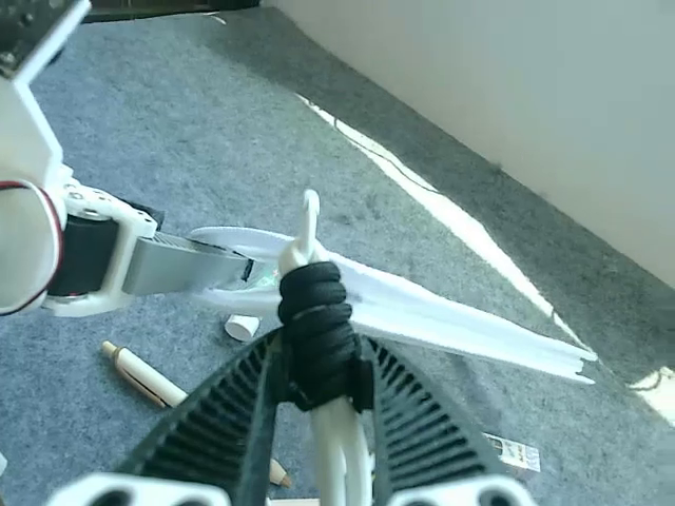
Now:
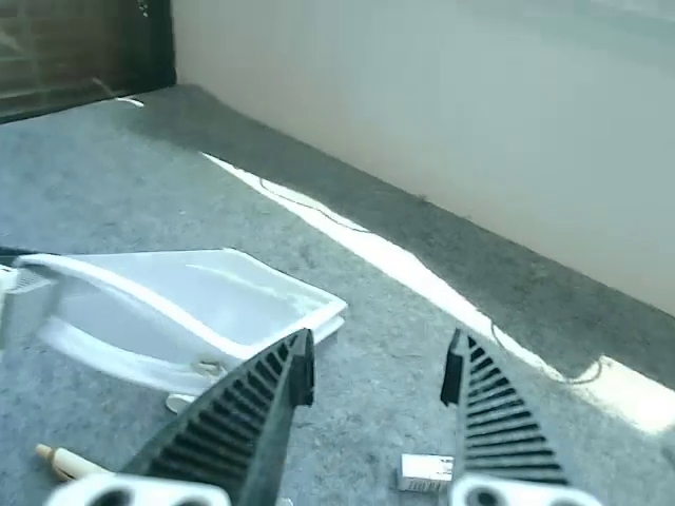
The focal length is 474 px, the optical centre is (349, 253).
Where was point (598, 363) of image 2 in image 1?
[658, 373]
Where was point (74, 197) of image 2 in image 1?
[152, 108]
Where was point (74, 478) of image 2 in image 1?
[131, 381]
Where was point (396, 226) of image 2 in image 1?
[467, 192]
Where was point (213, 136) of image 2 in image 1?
[293, 67]
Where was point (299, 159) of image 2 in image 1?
[376, 105]
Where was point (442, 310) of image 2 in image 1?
[503, 287]
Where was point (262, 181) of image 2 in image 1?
[336, 122]
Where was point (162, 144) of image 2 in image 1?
[242, 68]
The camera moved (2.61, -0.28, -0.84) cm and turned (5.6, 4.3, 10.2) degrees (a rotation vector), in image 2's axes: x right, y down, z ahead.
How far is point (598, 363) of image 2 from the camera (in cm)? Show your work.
In image 1: (658, 373)
Lens distortion: small
Without the rotation = (658, 373) rotated by (-5.6, -4.3, -10.2) degrees = (636, 364)
Disparity in x = 636 - 598 = 38 px
Pixels from centre = 636 - 349 = 287 px
Depth = (focal length * move right - pixels from centre * move ahead) / disparity = (474 * 2.61 - 287 * (-0.84)) / 38 = (1237.14 - (-241.08)) / 38 = 1478.22 / 38 = 38.9 cm
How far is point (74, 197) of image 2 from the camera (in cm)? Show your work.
In image 1: (152, 108)
Lens distortion: small
Without the rotation = (152, 108) rotated by (-5.6, -4.3, -10.2) degrees = (95, 193)
Disparity in x = 95 - 74 = 21 px
Pixels from centre = 95 - 349 = -254 px
Depth = (focal length * move right - pixels from centre * move ahead) / disparity = (474 * 2.61 - (-254) * (-0.84)) / 21 = (1237.14 - 213.36) / 21 = 1023.78 / 21 = 48.8 cm
